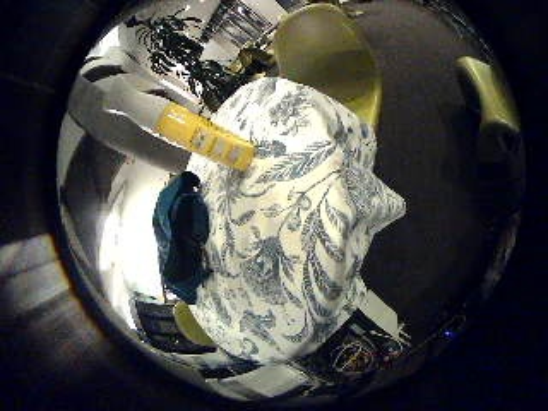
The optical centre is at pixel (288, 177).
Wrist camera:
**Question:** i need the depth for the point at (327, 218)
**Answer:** roughly 10.6 cm

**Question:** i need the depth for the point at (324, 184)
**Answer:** roughly 11.8 cm

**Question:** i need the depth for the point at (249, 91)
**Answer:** roughly 33.9 cm

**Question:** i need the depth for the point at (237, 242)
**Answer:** roughly 16.8 cm

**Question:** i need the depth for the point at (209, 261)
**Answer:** roughly 20.4 cm

